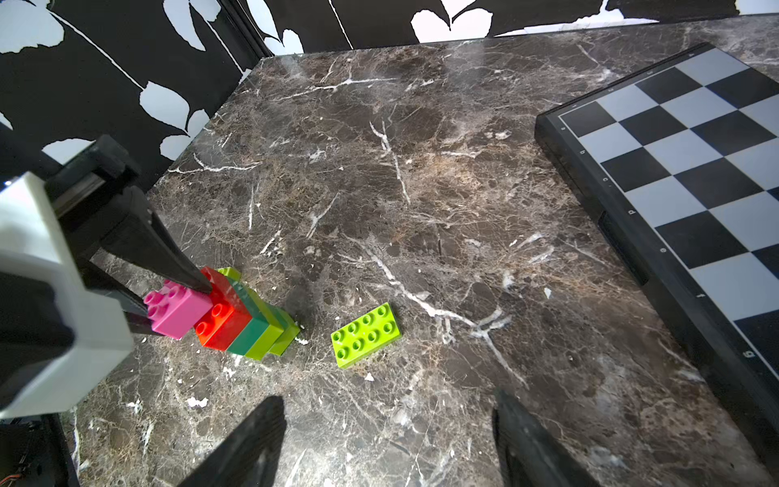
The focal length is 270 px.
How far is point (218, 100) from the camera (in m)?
0.670
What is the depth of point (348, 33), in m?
0.549
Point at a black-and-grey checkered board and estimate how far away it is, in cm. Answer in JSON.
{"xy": [696, 169], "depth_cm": 19.6}
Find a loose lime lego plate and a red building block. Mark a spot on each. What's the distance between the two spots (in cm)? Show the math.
Loose lime lego plate: pixel (366, 335), depth: about 25.1 cm
Red building block: pixel (236, 325), depth: about 21.0 cm
Offset across the image: about 9.9 cm
Depth offset = 25.1 - 21.0 = 4.1 cm
Total distance = sqrt(offset across the image^2 + depth offset^2) = sqrt(9.9^2 + 4.1^2) = 10.7 cm
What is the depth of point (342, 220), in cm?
34.0
